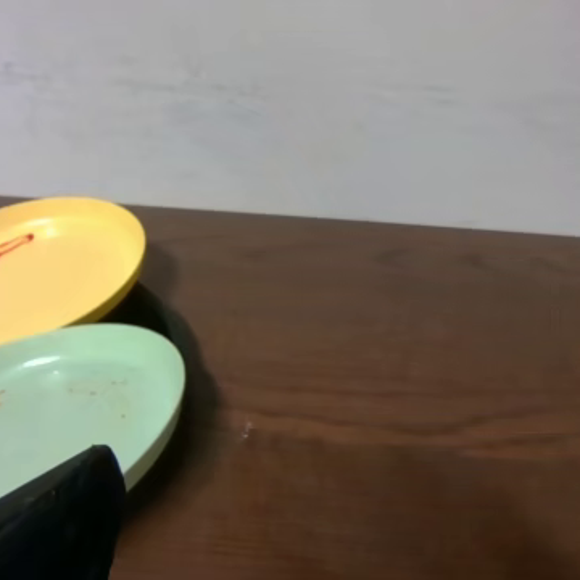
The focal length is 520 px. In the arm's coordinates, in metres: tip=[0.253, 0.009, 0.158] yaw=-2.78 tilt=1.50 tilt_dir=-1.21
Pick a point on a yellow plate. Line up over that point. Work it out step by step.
Yellow plate: pixel (26, 273)
Where the gripper would land: below the picture
Error right in the picture ≈ -0.272 m
Error up in the picture ≈ 0.308 m
Picture right, in the arm's axes = (cos(yaw), sin(yaw)) = (cos(-2.78), sin(-2.78)) = (-0.935, -0.354)
Picture up, in the arm's axes = (-sin(yaw), cos(yaw)) = (0.354, -0.935)
Move = error right * picture right + error up * picture up = -0.272 * (-0.935, -0.354) + 0.308 * (0.354, -0.935) = (0.363, -0.192) m
New position = tip + move = (0.253, 0.009) + (0.363, -0.192) = (0.616, -0.183) m
Distance to move = sqrt(0.363^2 + (-0.192)^2) = 0.411 m
Lined up already (within 0.02 m)? 0.411 >= 0.02, so no
